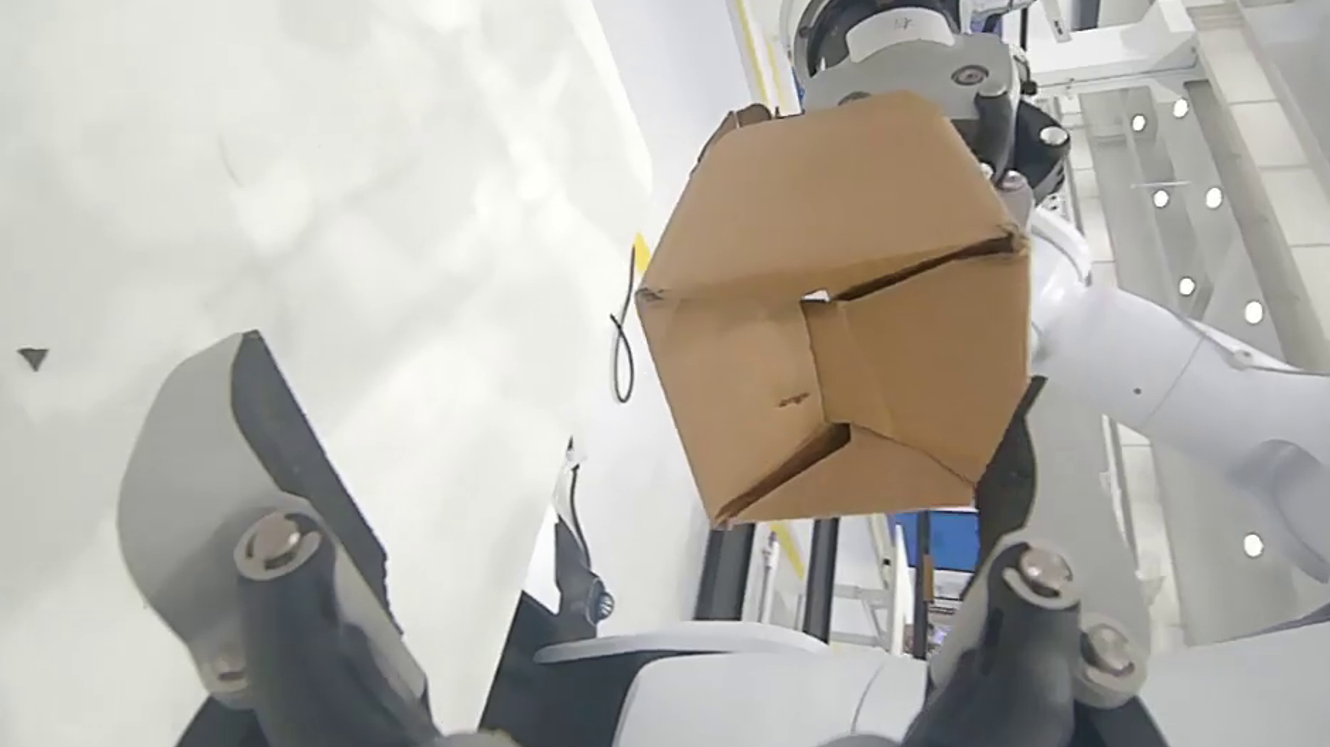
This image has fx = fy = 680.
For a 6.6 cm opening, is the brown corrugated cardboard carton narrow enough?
no

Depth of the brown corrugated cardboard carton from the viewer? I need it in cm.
around 14.5 cm

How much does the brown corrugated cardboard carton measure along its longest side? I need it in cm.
around 12.0 cm

